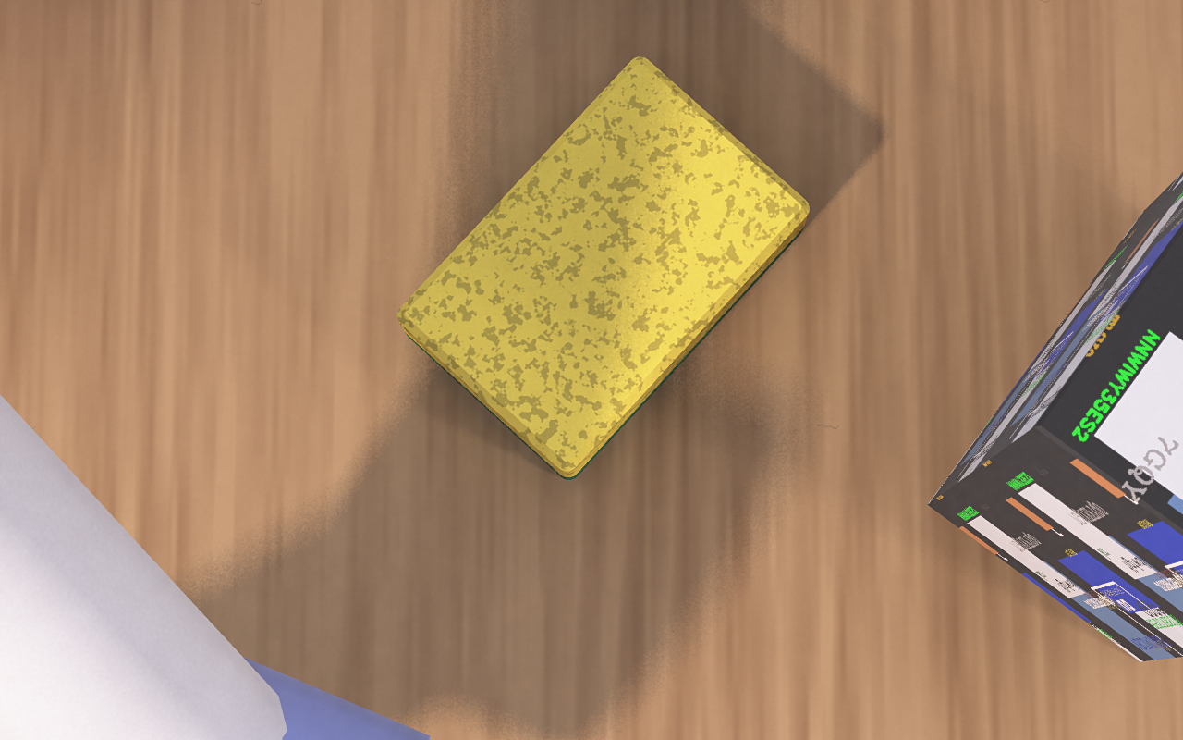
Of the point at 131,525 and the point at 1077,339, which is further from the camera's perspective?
the point at 131,525

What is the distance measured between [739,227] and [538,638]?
111 mm

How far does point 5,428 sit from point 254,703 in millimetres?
93

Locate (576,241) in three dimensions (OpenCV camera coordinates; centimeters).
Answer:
(-0.4, -3.0, 62.5)

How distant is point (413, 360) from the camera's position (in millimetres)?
648

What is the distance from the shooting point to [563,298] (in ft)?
2.045

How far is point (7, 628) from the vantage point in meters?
0.469

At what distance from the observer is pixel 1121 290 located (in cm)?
50.8

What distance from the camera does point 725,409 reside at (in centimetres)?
64.5

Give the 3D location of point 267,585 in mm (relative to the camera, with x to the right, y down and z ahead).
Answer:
(-79, 52, 641)

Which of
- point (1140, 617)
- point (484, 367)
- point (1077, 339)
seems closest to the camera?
point (1077, 339)

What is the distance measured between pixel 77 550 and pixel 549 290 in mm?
177

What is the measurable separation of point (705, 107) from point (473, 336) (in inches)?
3.42

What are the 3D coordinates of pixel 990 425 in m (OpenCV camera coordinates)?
(0.094, 0.013, 0.623)

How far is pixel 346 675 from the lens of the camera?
0.638m

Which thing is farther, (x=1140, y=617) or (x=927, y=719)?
(x=927, y=719)

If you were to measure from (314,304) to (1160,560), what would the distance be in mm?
236

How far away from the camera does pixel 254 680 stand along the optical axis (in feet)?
1.746

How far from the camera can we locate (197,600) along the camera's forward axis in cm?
64.1

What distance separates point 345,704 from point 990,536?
162mm

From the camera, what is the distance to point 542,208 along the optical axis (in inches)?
24.65

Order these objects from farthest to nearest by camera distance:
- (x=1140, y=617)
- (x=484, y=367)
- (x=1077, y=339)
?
1. (x=484, y=367)
2. (x=1140, y=617)
3. (x=1077, y=339)

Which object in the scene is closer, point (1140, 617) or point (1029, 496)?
point (1029, 496)
